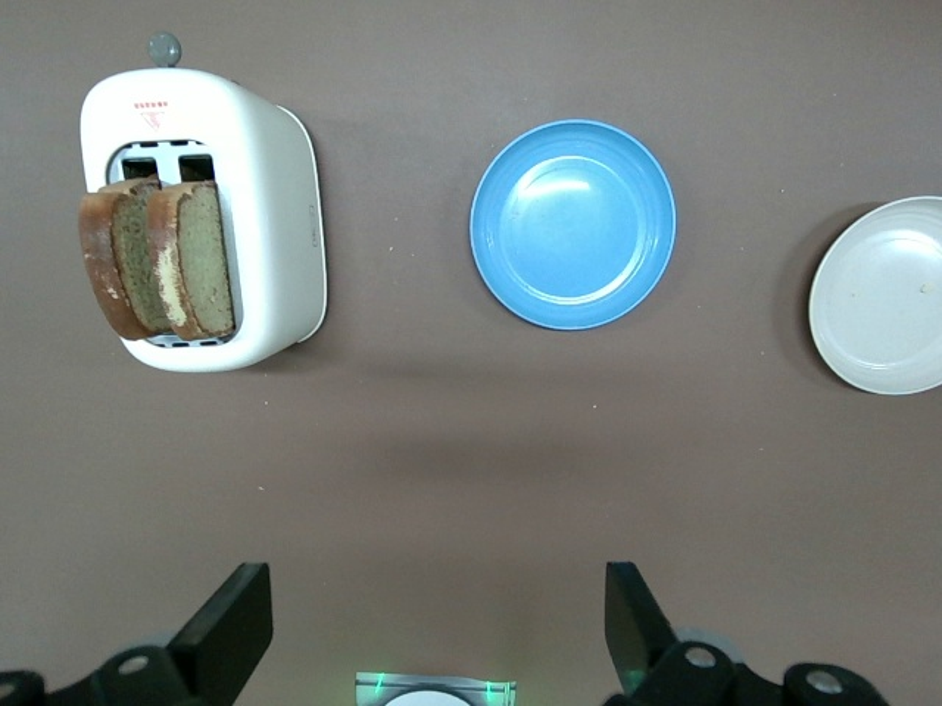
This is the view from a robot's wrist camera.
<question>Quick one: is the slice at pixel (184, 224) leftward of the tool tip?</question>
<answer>Yes.</answer>
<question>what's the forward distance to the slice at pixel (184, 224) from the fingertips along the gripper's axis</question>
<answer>Approx. 8.2 in.</answer>
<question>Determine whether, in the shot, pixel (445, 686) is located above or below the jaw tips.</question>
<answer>Below.</answer>
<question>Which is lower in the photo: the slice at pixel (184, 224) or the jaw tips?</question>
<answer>The jaw tips.</answer>
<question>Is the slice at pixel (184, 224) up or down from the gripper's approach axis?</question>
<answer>Up.</answer>
